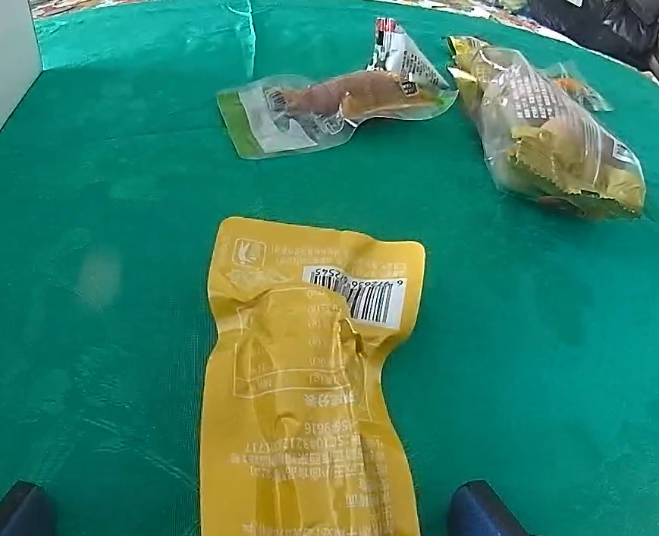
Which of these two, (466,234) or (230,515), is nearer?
(230,515)

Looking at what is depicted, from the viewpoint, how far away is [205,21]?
0.38 metres

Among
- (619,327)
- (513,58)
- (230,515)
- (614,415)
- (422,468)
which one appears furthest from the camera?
(513,58)

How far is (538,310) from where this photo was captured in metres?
0.16

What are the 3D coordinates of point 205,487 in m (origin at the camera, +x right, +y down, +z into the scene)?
(-0.025, 0.046, 0.088)

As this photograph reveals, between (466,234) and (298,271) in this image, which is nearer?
(298,271)

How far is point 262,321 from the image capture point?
0.12 m

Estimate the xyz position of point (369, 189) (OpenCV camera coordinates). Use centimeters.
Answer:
(1.8, -3.4, 20.0)

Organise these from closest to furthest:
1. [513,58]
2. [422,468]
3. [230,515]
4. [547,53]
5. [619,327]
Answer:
[230,515] < [422,468] < [619,327] < [513,58] < [547,53]

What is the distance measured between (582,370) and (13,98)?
33.8 centimetres

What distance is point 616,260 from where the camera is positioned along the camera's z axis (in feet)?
0.65

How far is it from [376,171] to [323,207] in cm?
4.1

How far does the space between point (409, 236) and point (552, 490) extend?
0.10 m

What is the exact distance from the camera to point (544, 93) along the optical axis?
0.19 meters

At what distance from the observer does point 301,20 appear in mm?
398

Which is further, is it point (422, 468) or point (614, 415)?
point (614, 415)

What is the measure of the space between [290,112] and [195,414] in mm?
166

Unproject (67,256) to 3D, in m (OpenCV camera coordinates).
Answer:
(-0.095, -0.007, 0.152)

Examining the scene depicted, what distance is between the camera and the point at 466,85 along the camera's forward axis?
243mm

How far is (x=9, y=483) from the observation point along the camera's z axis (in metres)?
0.09

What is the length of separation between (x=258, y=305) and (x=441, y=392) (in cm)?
5.9

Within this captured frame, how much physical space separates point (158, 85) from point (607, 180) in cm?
25.2

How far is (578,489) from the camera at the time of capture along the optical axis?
11.4 centimetres
